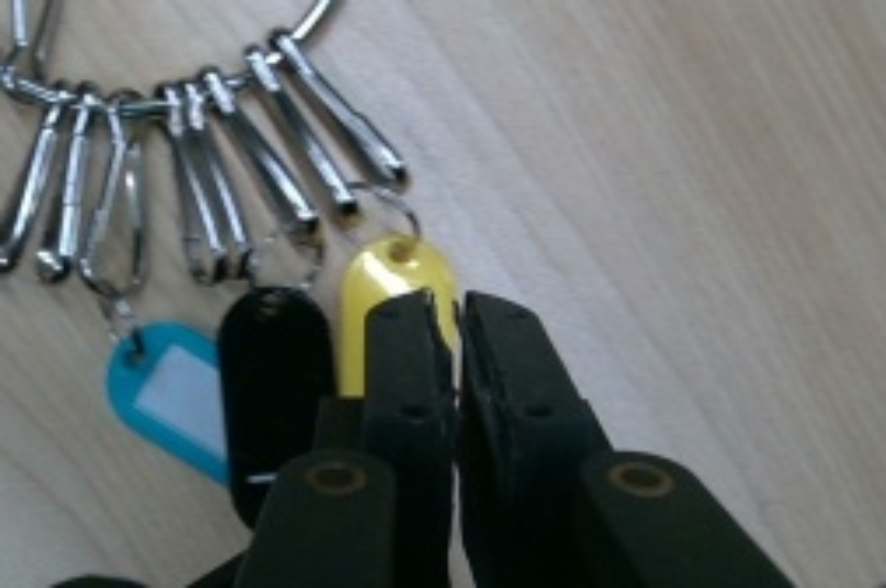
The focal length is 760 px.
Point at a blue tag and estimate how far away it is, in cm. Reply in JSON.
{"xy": [166, 397], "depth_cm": 14.3}
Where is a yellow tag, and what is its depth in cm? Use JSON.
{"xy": [393, 274], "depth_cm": 14.4}
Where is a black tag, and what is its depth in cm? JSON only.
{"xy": [274, 376], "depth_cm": 14.1}
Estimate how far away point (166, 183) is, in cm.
14.7
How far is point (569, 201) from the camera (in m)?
0.151
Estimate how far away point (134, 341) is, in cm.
14.3
